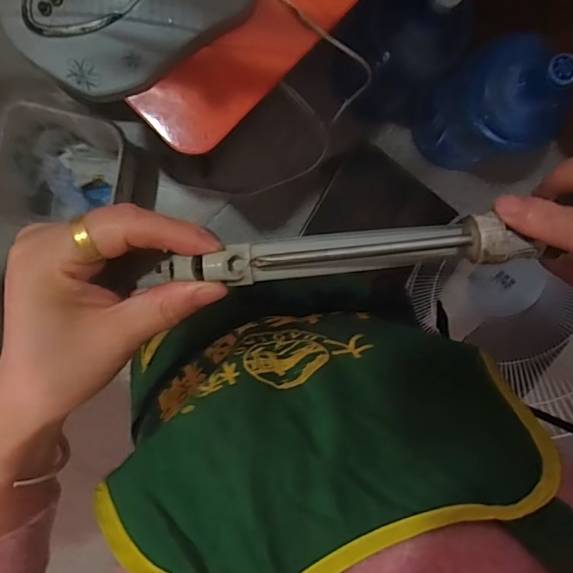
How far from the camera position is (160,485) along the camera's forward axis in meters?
0.261

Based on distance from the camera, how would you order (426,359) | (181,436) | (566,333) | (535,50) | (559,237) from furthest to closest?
1. (535,50)
2. (566,333)
3. (426,359)
4. (181,436)
5. (559,237)

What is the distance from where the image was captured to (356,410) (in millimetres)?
293

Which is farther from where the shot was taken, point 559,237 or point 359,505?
point 359,505

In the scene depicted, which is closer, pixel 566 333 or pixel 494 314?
pixel 566 333

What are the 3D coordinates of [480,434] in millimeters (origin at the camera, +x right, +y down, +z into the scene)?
(104, 79, 274)

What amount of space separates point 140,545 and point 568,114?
1162 mm

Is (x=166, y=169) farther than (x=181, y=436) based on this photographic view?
Yes

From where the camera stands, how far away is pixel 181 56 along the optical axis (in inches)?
25.93

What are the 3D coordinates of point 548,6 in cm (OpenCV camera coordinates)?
(54.1, -57.9, 105.6)

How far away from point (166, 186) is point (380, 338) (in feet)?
3.296

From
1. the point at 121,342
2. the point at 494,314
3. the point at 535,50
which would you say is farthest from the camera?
the point at 535,50

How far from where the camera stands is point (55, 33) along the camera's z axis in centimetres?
61.4

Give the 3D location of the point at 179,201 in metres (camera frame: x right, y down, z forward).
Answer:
(-0.270, -0.215, 1.288)

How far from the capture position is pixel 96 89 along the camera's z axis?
2.103 ft

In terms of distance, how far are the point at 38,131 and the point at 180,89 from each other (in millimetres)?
618

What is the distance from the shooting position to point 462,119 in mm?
1107

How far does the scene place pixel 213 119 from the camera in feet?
2.242

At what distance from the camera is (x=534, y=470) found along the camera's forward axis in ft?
0.807

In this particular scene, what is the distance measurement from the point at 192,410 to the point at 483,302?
681mm

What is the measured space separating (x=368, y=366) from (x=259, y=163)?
1012 millimetres

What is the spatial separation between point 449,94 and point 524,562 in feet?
3.533

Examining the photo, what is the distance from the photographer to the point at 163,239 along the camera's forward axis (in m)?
0.215
